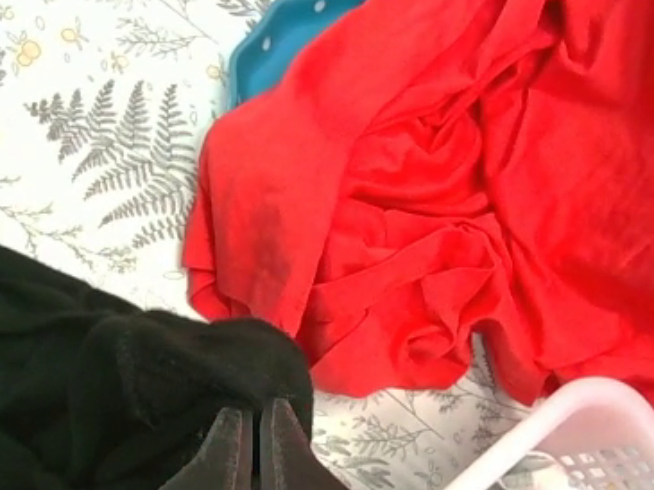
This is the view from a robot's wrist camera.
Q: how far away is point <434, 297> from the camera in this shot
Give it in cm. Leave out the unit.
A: 39.5
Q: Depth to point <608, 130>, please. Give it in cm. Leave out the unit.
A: 45.3
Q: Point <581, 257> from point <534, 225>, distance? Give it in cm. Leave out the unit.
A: 3.3
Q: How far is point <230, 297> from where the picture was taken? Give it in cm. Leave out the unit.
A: 40.2
